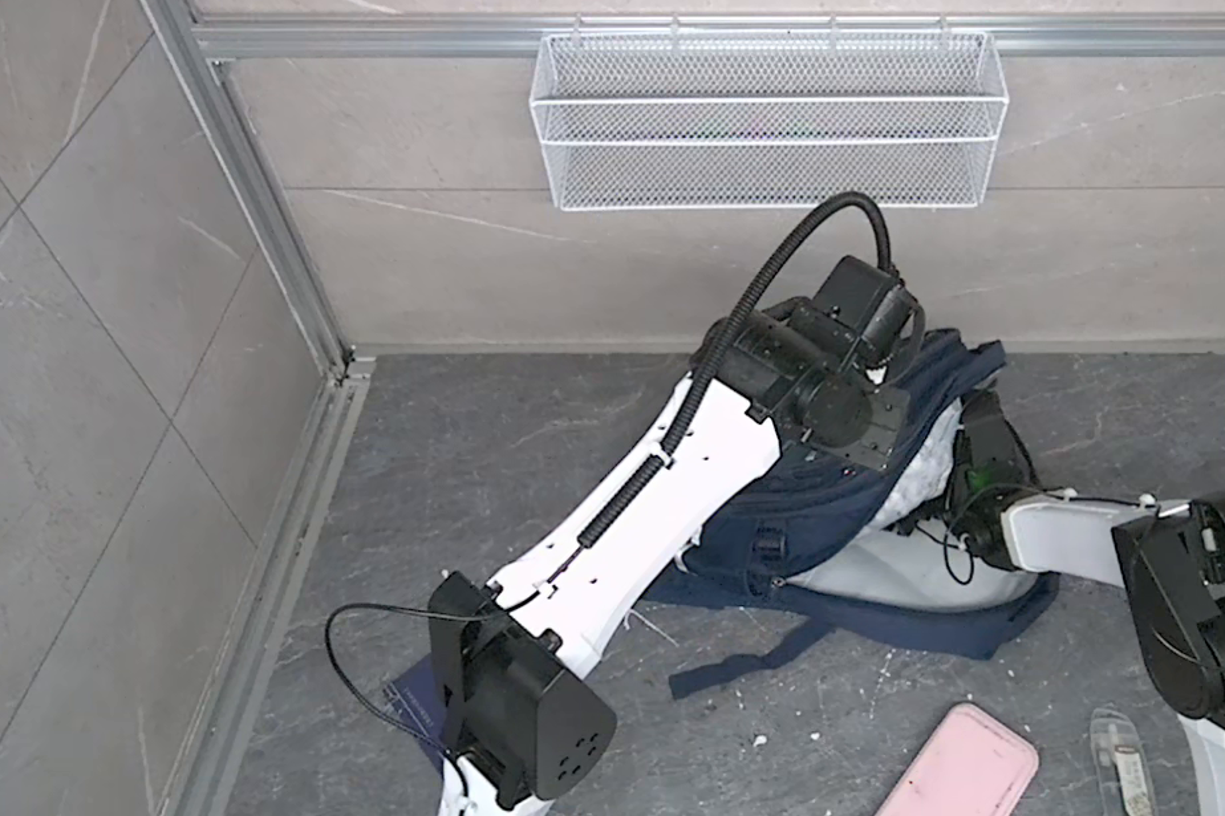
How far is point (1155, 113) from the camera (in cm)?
102.1
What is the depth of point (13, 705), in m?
0.745
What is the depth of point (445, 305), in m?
1.214
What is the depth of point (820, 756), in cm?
90.2
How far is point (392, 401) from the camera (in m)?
1.187
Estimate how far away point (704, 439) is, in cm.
55.3
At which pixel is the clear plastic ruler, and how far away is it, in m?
(1126, 778), 0.871 m
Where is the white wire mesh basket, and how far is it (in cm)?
(611, 137), 95.6 cm
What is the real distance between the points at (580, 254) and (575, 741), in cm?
73.8
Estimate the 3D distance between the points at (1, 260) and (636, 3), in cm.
56.8
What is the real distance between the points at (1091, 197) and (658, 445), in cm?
76.2
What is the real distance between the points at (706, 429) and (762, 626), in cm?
47.0
